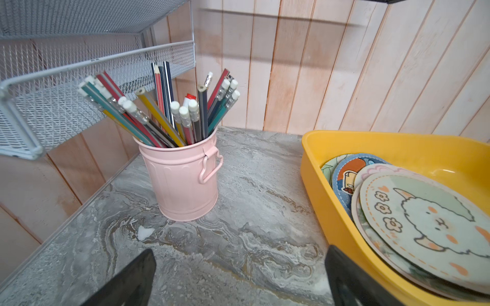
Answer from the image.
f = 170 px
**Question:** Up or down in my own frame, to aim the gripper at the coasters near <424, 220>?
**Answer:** down

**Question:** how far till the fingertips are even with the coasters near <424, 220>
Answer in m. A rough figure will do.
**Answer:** 0.10 metres

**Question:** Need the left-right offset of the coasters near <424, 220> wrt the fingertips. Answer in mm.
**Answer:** 238 millimetres to the right

